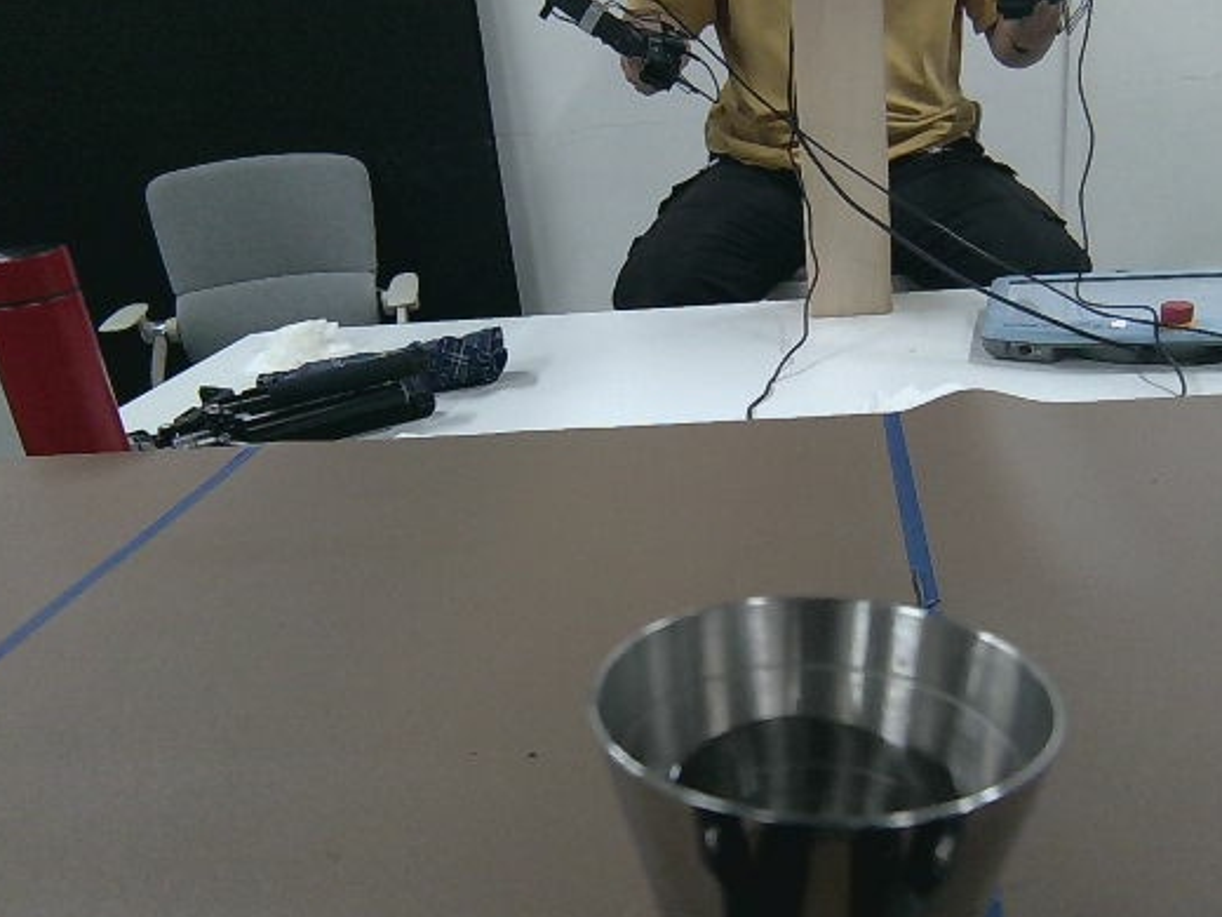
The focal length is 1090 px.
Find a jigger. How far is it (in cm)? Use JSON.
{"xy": [828, 779], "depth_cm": 13.5}
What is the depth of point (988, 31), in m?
1.502
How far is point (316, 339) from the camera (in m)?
1.225
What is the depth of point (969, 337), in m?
1.124
